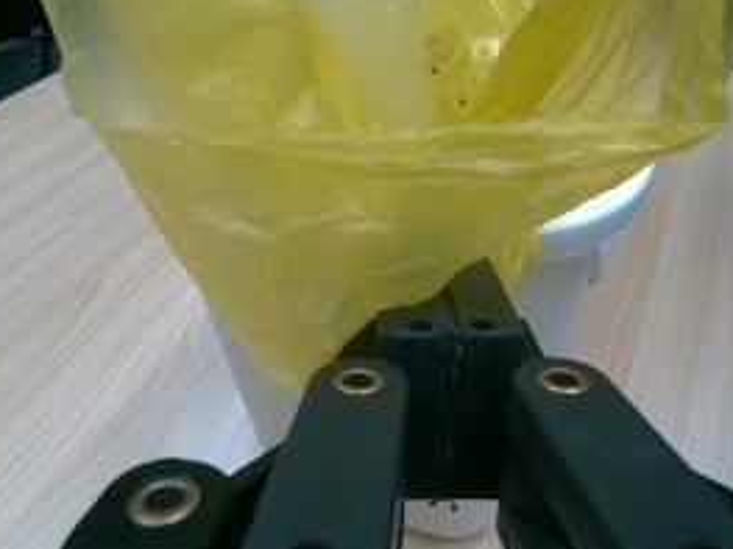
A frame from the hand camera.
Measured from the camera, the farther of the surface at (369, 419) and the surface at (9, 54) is the surface at (9, 54).
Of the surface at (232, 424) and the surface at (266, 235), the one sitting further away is the surface at (232, 424).
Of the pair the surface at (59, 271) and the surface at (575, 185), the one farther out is the surface at (59, 271).
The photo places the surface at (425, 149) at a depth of 9 centimetres.
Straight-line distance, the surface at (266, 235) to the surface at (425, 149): 3 centimetres.
